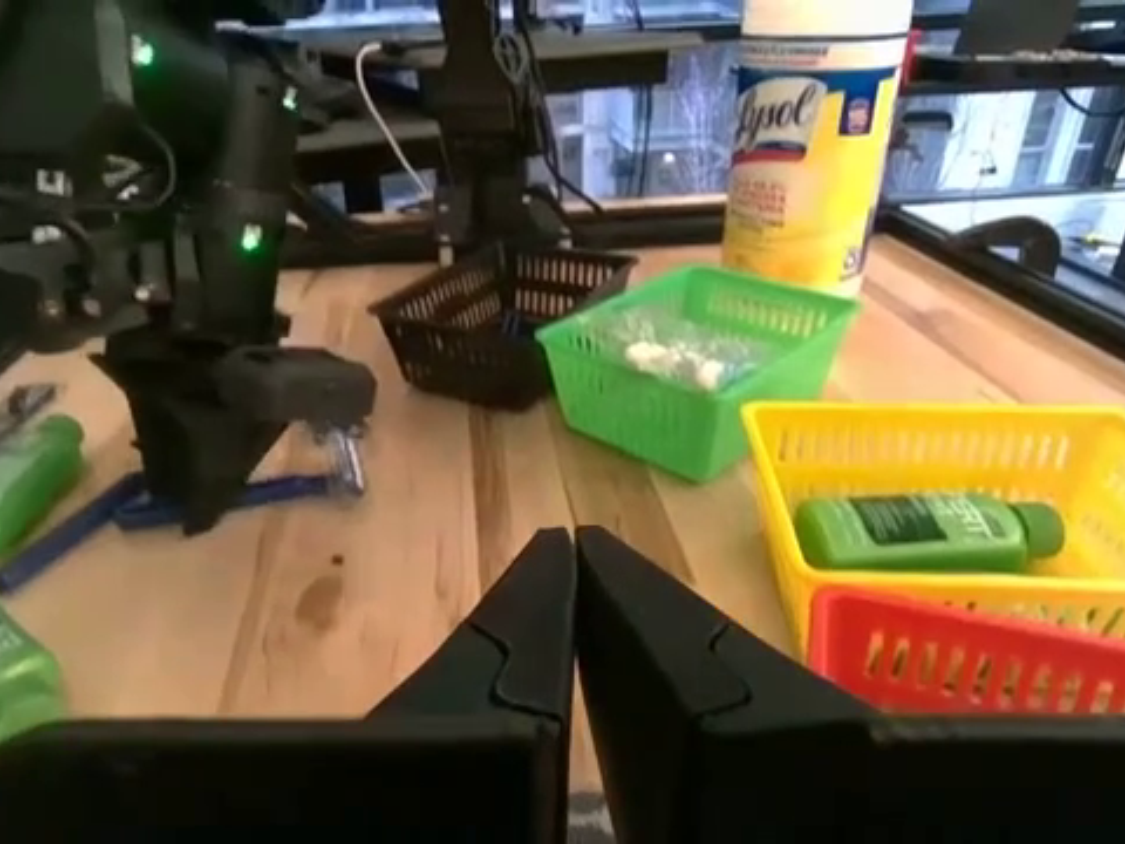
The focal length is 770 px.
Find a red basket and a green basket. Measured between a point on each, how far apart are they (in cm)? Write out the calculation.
Red basket: at (924, 657), depth ≈ 21.7 cm
Green basket: at (669, 423), depth ≈ 35.5 cm
Gap in the image plane ≈ 8.0 cm
Depth gap = 35.5 - 21.7 = 13.8 cm
Distance = √(gap in the image plane² + depth gap²) = √(8.0² + 13.8²) = 16.0 cm
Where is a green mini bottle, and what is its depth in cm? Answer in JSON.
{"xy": [976, 535], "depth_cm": 28.9}
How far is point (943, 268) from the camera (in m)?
0.632
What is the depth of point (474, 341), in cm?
42.2
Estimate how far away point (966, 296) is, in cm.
57.3
